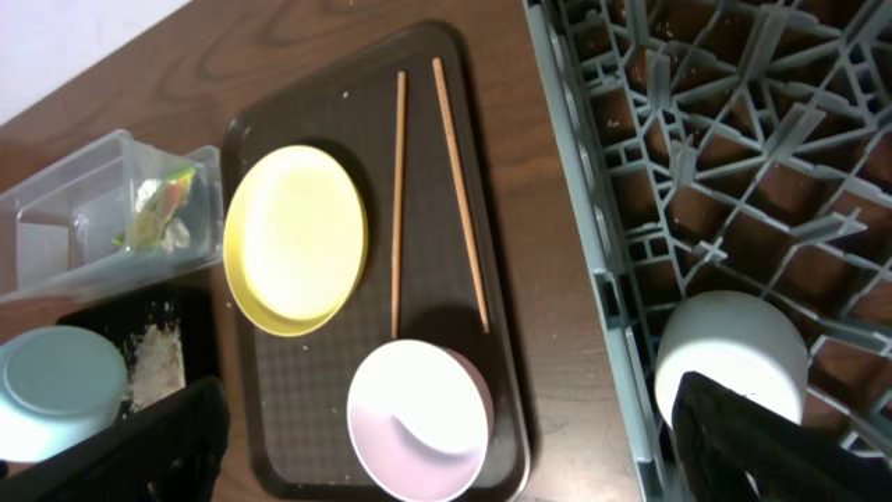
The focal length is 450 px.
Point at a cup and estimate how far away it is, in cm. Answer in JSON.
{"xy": [729, 354], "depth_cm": 19.9}
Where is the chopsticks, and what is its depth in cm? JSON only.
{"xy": [397, 195], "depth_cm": 40.6}
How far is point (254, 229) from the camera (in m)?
0.486
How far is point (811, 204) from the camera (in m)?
0.266
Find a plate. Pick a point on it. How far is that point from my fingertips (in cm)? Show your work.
Where the fingertips would meet: at (440, 415), depth ≈ 9.5 cm
Plate: at (297, 240), depth ≈ 45.9 cm
Forward = object depth - fingertip depth = 45.9 - 9.5 = 36.4 cm
Right of the fingertips ≈ -14.6 cm
Down from the fingertips ≈ -4.3 cm
Distance = √(forward² + right² + down²) = √(36.4² + (-14.6)² + (-4.3)²) = 39.5 cm
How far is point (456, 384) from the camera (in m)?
0.362
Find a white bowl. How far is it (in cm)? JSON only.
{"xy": [417, 417], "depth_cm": 38.3}
